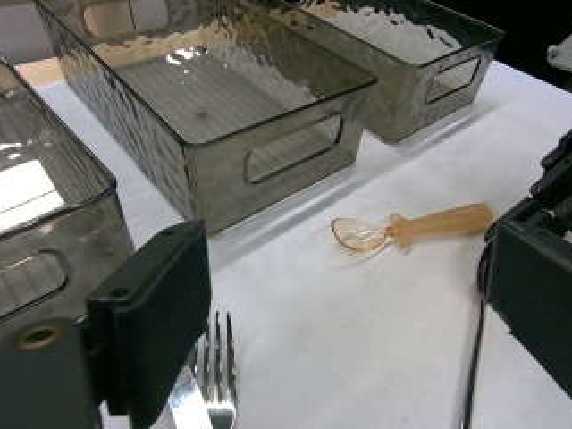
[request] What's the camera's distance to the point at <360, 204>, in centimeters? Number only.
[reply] 29.4
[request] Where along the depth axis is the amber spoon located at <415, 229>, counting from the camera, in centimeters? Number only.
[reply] 26.8
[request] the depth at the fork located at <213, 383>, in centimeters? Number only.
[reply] 19.7
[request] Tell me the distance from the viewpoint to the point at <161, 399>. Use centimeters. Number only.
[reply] 7.4
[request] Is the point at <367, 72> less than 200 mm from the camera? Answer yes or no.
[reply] no
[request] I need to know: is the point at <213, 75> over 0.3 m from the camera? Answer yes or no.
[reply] yes
